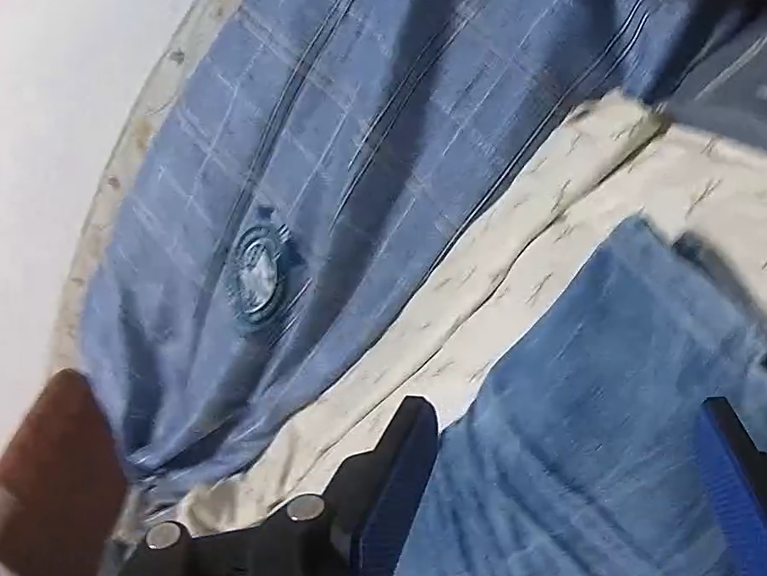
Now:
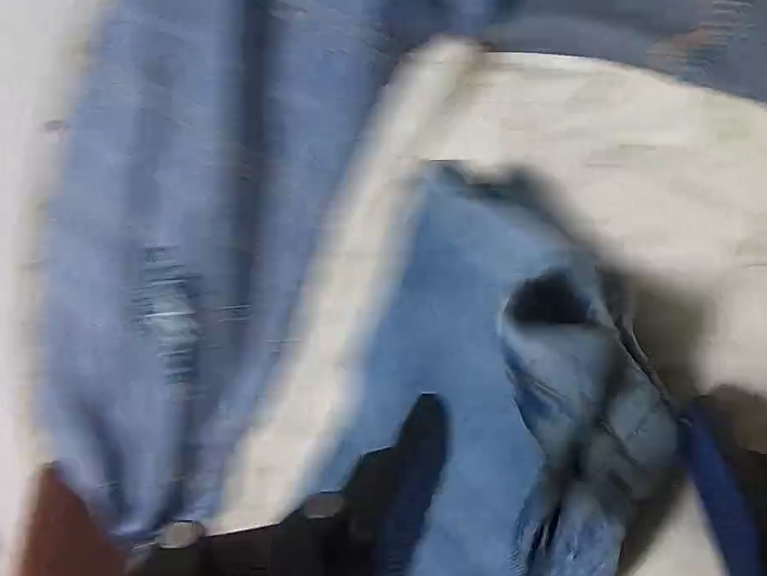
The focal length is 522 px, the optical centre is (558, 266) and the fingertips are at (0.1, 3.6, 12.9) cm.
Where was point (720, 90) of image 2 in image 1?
out of view
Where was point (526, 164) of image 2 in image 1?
[707, 238]
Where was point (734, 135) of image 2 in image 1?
out of view
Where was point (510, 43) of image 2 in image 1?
[695, 123]
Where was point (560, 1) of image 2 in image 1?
[748, 99]
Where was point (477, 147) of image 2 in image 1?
[658, 210]
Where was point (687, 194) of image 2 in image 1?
out of view
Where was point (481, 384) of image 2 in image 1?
[649, 421]
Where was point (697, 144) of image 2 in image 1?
out of view
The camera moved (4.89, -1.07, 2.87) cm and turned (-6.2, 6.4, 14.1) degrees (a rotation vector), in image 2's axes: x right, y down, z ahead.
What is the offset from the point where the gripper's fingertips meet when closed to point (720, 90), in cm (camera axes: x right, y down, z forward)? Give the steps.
Match in image 1: out of view, so can't triangulate
Depth by eye ≈ 15.5 cm
Right of the camera ≈ 5.2 cm
Down from the camera ≈ -5.7 cm
Offset = (right, down, depth) − fingertips = (5.2, -5.7, 15.5) − (0.1, 3.6, 12.9) = (5.1, -9.3, 2.6) cm
Between the fingers? no
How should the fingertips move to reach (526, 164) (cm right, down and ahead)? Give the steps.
Match in image 1: (707, 238)
Lens distortion: small
Without the rotation = (707, 238) rotated by (6.2, -6.4, -14.1) degrees = (630, 154)
Disparity in x = 630 − 526 = 104 px
Pixels from centre = 630 − 558 = 72 px
Depth = (focal length × move right − pixels from centre × move ahead) ÷ disparity = (522 × 4.89 − 72 × 2.87) ÷ 104 = (2552.58 − 206.64) ÷ 104 = 2345.94 ÷ 104 = 22.6 cm
Right of the camera = (x − centre x) × depth ÷ focal length = (526 − 558) × 22.6 ÷ 522 = -1.4 cm
Down from the camera = (y − centre y) × depth ÷ focal length = (164 − 266) × 22.6 ÷ 522 = -4.4 cm
Offset = (right, down, depth) − fingertips = (-1.4, -4.4, 22.6) − (0.1, 3.6, 12.9) = (-1.5, -8.0, 9.7) cm
Between the fingers? no
